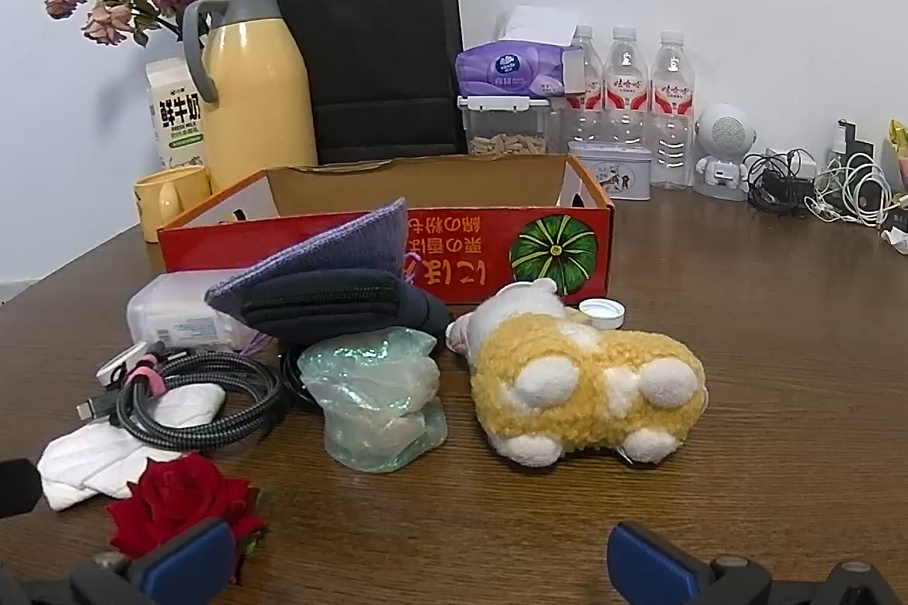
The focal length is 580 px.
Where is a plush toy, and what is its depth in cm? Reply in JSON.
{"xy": [556, 383], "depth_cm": 21.4}
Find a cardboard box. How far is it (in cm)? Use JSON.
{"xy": [488, 222], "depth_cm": 36.0}
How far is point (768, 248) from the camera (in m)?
0.49
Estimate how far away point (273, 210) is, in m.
0.59
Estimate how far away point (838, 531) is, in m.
0.19
